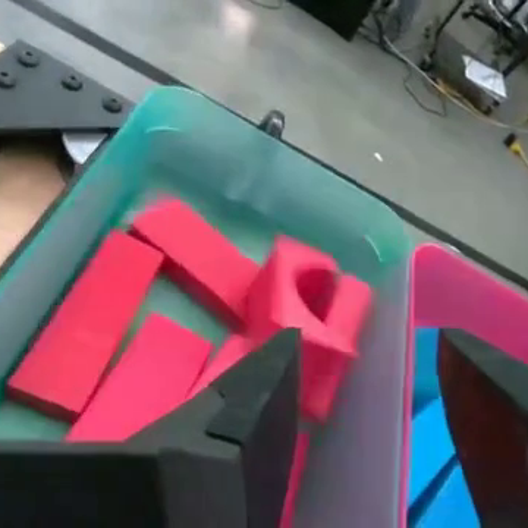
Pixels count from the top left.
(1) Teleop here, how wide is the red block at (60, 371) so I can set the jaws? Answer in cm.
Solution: 2.6
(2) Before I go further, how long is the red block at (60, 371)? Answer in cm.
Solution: 7.8
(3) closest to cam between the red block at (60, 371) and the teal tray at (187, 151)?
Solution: red block
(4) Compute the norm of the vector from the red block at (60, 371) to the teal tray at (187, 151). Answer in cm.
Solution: 11.0
